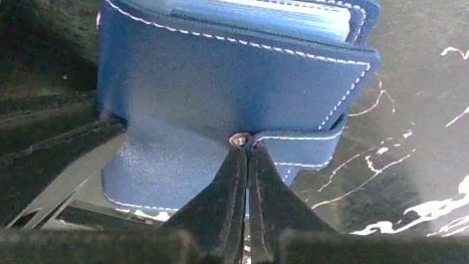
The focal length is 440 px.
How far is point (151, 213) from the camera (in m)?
0.222
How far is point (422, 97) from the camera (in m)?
0.161
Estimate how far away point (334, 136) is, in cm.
14.4
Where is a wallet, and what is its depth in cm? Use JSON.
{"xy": [238, 63], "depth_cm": 12.0}
